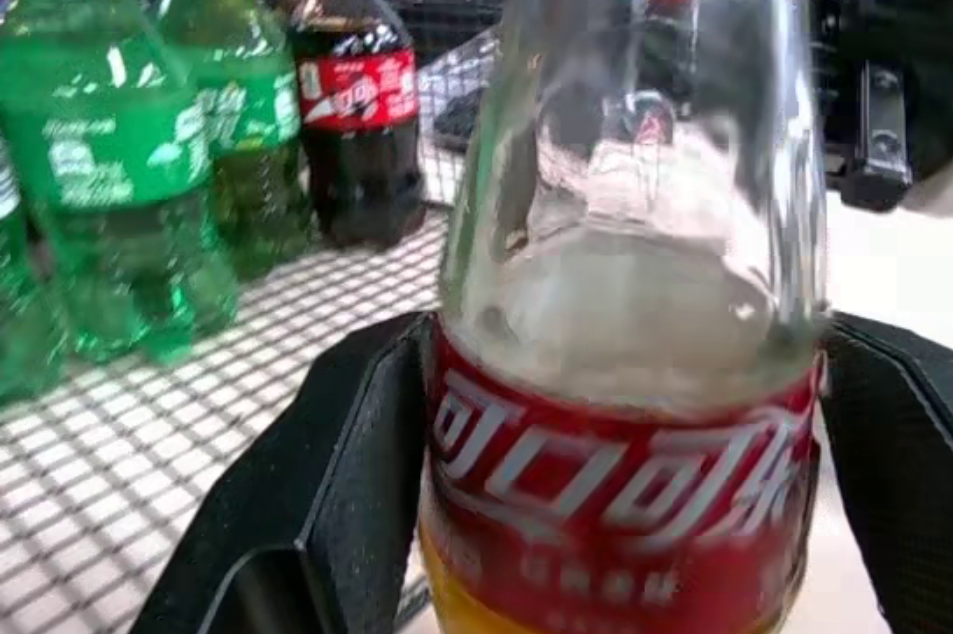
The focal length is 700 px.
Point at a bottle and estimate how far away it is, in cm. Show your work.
Position in the image: (356, 63)
Edges: (299, 87), (414, 76)
Span in pixels = √((414 − 299)² + (87 − 76)²) = 116 px
Actual span ≈ 5.5 cm
Distance from the camera = focal length × actual span / span in pixels = 700 × 5.5 / 116 = 33.2 cm
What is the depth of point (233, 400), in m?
0.25
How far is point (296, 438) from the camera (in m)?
0.07
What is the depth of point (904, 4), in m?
0.16
